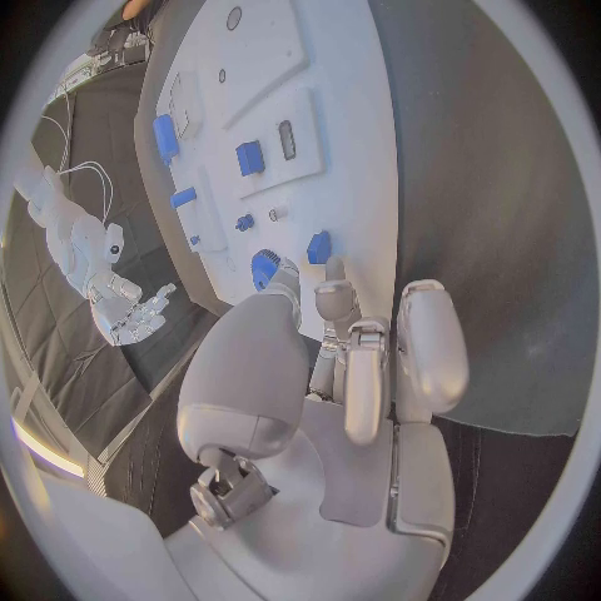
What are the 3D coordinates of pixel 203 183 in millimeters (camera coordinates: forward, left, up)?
(194, 141, 134)

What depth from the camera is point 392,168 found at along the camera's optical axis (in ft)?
0.294

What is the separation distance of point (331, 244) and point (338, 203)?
31mm

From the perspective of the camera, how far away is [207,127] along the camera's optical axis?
0.148 metres

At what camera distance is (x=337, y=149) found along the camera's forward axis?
0.334 ft

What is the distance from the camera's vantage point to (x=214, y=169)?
17.8 centimetres

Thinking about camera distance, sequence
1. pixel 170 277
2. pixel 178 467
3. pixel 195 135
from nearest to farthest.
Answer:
pixel 195 135 < pixel 178 467 < pixel 170 277

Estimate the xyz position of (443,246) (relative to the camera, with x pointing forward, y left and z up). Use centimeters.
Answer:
(9.4, -9.9, 3.2)

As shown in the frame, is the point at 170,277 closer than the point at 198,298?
No

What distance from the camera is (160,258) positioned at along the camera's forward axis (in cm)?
87.5

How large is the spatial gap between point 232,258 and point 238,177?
0.123 m

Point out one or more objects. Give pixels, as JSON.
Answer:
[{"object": "board", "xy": [338, 75]}]

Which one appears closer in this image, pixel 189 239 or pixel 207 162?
pixel 207 162

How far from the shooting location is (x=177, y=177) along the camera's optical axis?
245 millimetres

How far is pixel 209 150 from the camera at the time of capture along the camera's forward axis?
166 millimetres

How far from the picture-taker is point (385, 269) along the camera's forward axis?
0.128 meters

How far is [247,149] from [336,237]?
9.7 cm
